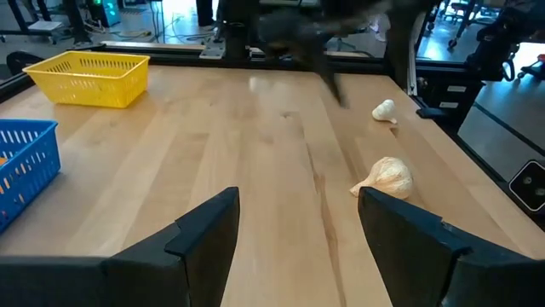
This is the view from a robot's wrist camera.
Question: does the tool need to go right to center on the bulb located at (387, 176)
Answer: Yes

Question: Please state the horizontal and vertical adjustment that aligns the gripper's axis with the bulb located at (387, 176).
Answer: Right: 109 mm and down: 64 mm

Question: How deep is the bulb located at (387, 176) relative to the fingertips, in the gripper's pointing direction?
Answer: Approx. 172 mm

